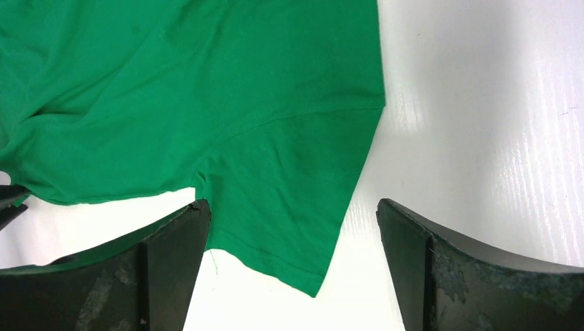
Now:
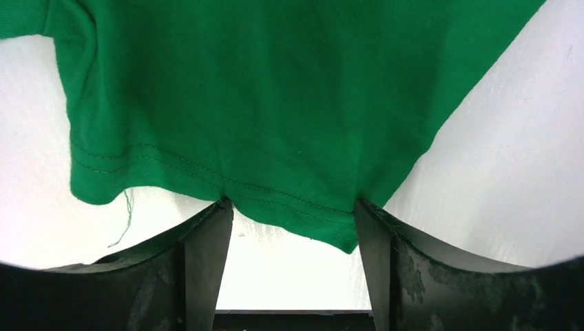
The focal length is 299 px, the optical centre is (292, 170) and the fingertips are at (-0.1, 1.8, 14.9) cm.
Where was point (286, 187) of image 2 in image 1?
[277, 252]
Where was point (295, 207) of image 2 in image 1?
[282, 265]
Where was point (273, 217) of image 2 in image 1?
[271, 271]
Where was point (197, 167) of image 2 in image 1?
[238, 240]
